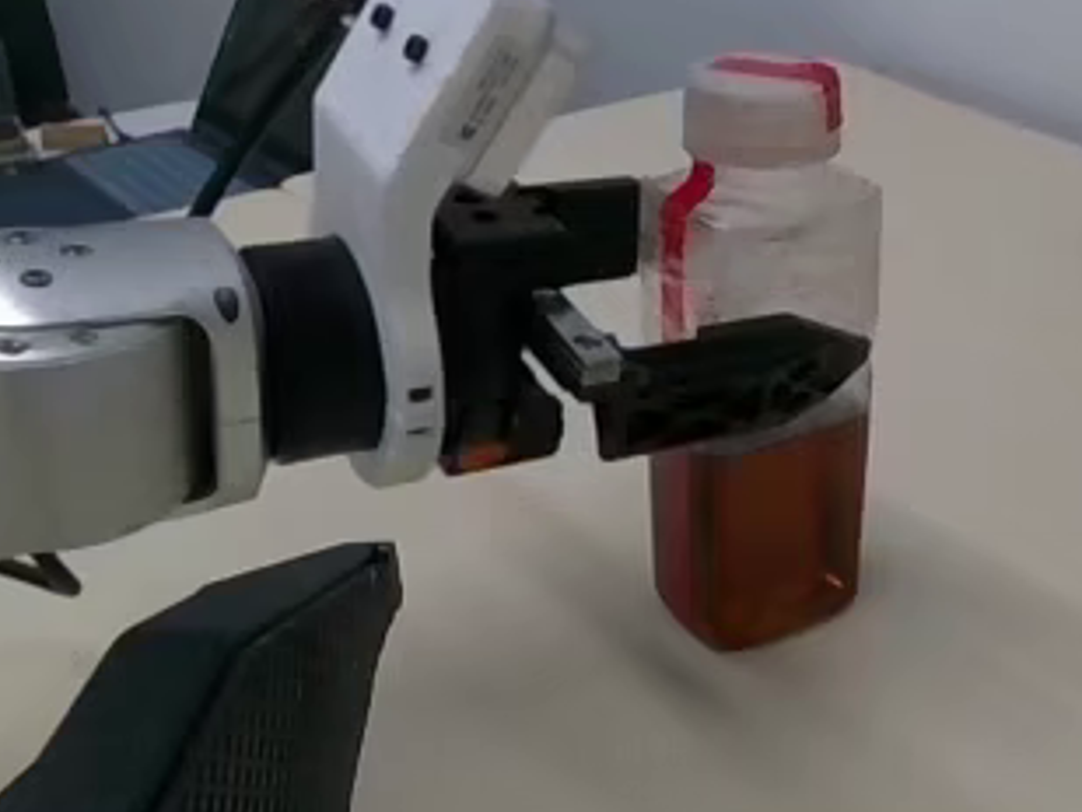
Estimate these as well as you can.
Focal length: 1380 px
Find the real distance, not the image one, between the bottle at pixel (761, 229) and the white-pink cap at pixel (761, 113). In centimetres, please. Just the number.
2.6
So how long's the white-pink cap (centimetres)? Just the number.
3.6
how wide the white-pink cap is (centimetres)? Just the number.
2.5
